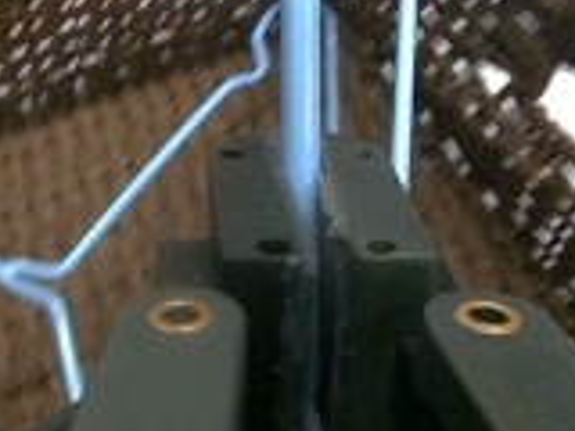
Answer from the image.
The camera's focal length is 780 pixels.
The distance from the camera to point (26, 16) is 33 centimetres.
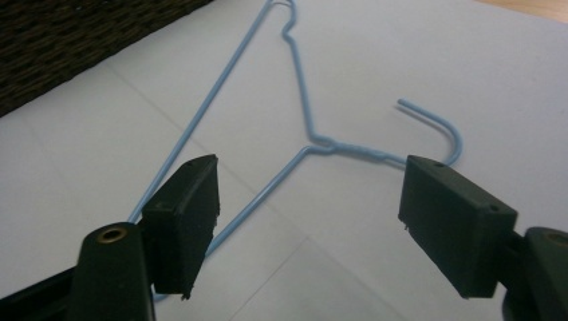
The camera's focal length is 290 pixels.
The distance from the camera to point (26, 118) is 27 centimetres.
